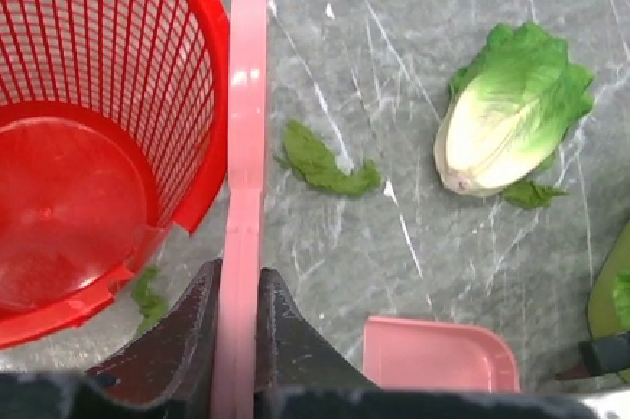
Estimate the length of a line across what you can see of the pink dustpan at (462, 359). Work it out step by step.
True size ≈ 12.7 cm
Edge pixels: (364, 351), (516, 364)
Size in pixels = √((516 − 364)² + (364 − 351)²) = 153 px
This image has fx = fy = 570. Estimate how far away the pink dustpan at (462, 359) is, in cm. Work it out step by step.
Depth = focal length × true size ÷ size in pixels = 570 × 12.7 ÷ 153 = 47.3 cm
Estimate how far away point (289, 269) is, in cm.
48.5
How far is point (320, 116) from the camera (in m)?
0.536
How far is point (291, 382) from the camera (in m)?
0.076
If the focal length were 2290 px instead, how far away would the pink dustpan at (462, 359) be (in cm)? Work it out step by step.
Depth = focal length × true size ÷ size in pixels = 2290 × 12.7 ÷ 153 = 190.1 cm
